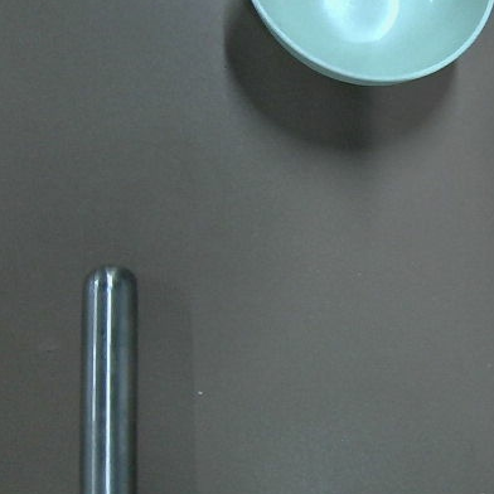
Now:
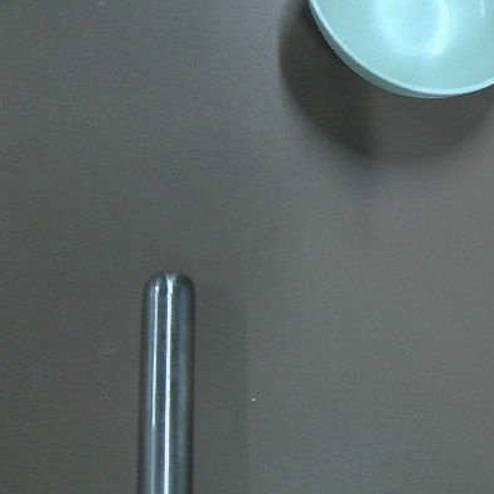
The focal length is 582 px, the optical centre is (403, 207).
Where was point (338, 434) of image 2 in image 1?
[288, 426]
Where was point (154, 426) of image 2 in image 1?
[94, 421]
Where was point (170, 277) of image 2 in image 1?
[110, 271]
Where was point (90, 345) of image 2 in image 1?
[32, 340]
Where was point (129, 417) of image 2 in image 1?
[73, 412]
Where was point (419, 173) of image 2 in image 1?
[370, 162]
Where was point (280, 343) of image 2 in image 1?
[227, 335]
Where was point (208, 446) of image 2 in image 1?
[155, 440]
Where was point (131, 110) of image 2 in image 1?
[71, 101]
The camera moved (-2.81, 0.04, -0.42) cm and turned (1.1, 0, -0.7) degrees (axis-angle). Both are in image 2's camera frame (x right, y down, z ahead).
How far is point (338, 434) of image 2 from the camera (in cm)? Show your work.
Same point in image 1: (288, 426)
Lens distortion: small
Without the rotation = (288, 426) rotated by (-1.1, 0, 0.7) degrees = (284, 437)
Disparity in x = 284 - 338 = -54 px
Pixels from centre = 284 - 403 = -119 px
Depth = (focal length × move right - pixels from centre × move ahead) / disparity = (582 × (-2.81) - (-119) × (-0.42)) / (-54) = (-1635.42 - 49.98) / (-54) = -1685.4 / (-54) = 31.2 cm
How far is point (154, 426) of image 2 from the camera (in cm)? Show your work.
Same point in image 1: (94, 421)
Lens distortion: small
Without the rotation = (94, 421) rotated by (-1.1, 0, 0.7) degrees = (89, 430)
Disparity in x = 89 - 154 = -65 px
Pixels from centre = 89 - 403 = -314 px
Depth = (focal length × move right - pixels from centre × move ahead) / disparity = (582 × (-2.81) - (-314) × (-0.42)) / (-65) = (-1635.42 - 131.88) / (-65) = -1767.3 / (-65) = 27.2 cm
